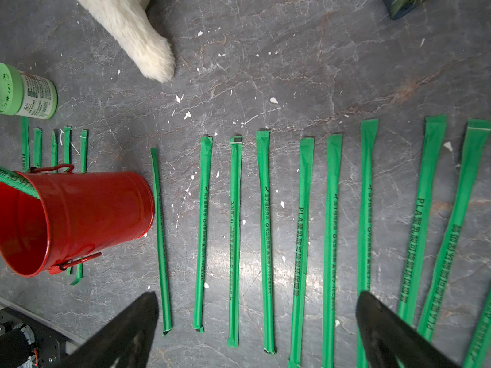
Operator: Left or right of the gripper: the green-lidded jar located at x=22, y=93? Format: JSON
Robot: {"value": "left"}
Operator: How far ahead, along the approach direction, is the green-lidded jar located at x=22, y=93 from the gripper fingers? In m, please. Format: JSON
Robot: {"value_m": 0.258}
